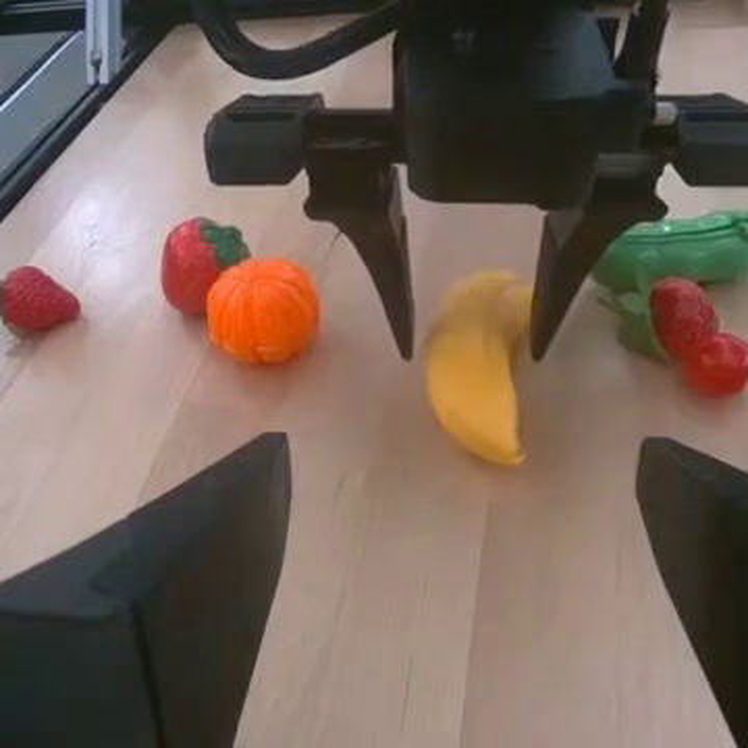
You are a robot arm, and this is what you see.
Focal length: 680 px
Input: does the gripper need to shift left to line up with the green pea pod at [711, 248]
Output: no
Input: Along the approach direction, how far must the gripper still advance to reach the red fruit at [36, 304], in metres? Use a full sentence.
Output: Moving straight along its axis, the tool tip reaches the level of the red fruit at [36, 304] after 0.238 metres.
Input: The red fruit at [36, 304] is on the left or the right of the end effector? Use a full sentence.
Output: Relative to my fingers, the red fruit at [36, 304] is on my left.
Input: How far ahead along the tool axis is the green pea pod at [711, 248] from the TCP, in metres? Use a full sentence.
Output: Only counting the approach direction, the green pea pod at [711, 248] is forward of the fingertip plane by 0.203 metres.
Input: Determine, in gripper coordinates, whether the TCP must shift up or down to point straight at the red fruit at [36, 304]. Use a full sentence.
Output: In gripper coordinates, pointing straight at the red fruit at [36, 304] requires the gripper to move down.
